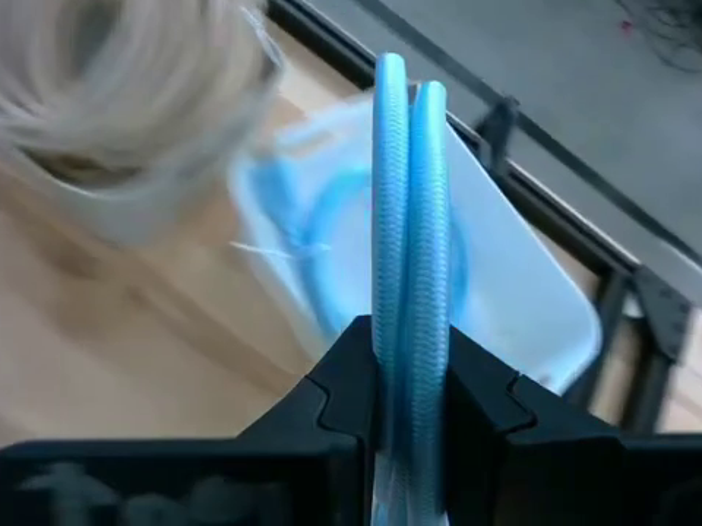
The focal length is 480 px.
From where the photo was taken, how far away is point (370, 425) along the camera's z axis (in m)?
0.06

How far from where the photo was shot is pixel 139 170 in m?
0.25

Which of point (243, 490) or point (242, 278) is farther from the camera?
point (242, 278)

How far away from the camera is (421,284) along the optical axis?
82 mm

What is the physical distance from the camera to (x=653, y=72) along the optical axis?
6.425 ft

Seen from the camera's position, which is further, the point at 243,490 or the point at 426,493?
the point at 426,493

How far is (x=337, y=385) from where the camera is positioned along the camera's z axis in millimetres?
73

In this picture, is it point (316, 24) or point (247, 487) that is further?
point (316, 24)

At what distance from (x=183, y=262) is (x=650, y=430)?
34.2 cm

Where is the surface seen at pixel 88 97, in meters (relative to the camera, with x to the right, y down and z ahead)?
(-0.123, -0.078, 0.224)

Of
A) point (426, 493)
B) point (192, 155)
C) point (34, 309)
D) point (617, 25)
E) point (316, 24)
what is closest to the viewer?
point (426, 493)

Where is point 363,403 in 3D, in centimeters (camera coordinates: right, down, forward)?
(0.2, 2.0, 6.7)

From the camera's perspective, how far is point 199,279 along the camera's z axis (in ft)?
0.97

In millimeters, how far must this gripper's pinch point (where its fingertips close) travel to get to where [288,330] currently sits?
198

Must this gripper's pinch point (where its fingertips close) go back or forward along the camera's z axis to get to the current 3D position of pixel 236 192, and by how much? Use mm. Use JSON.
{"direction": "forward", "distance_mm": 128}

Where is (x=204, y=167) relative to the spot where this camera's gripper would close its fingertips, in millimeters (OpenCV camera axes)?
(-88, -67, 134)

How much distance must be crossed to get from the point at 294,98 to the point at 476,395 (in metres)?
0.32

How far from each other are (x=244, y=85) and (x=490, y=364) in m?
0.22

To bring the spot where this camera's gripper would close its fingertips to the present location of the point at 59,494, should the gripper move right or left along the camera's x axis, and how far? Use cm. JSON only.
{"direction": "left", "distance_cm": 3.5}

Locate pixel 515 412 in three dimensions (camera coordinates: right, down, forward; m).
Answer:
(0.023, 0.021, 0.065)

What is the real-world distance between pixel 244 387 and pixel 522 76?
5.893 feet

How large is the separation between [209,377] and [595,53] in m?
2.16

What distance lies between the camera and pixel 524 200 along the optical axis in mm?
378

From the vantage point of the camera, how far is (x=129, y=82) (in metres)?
0.23

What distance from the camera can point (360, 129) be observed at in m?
0.28

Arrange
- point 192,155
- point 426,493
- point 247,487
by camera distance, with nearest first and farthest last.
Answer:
1. point 247,487
2. point 426,493
3. point 192,155

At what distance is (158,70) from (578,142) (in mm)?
1771
